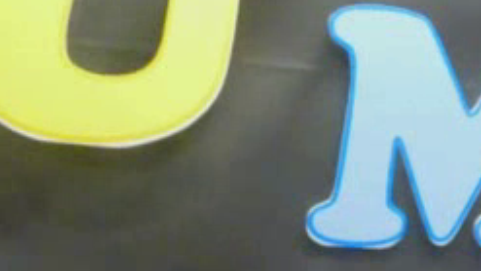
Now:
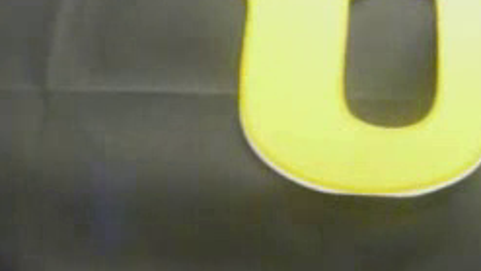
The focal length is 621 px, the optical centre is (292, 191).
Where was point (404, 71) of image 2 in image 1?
[134, 19]
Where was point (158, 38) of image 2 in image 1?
out of view
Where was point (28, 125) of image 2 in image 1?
out of view
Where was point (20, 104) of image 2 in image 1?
out of view
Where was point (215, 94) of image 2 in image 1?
out of view
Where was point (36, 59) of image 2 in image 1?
out of view
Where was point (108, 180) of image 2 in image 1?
out of view
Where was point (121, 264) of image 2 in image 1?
out of view
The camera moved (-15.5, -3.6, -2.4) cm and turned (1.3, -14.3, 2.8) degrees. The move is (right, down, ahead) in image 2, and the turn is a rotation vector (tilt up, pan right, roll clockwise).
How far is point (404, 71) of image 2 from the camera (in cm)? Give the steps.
Same point in image 1: (134, 19)
Lens distortion: too large to triangulate
Depth by eye ≈ 73.4 cm
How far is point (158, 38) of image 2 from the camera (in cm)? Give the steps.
Same point in image 1: out of view, so can't triangulate
Depth by eye ≈ 73.7 cm
